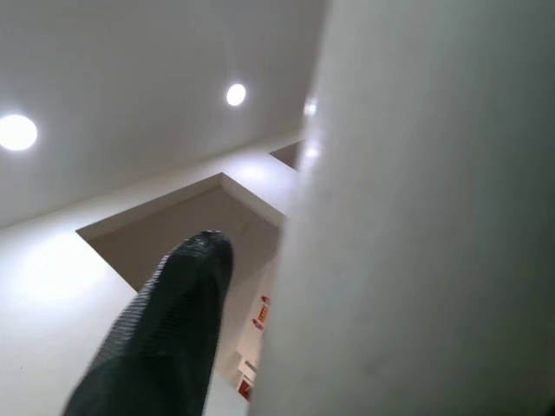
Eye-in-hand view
What depth does the camera see pixel (x=182, y=250) at?
around 0.079m

distance from pixel (x=182, y=250) to pixel (x=163, y=269)?
around 0.007m

how far away is pixel (x=163, y=269) from the camera in this shot
around 0.073m

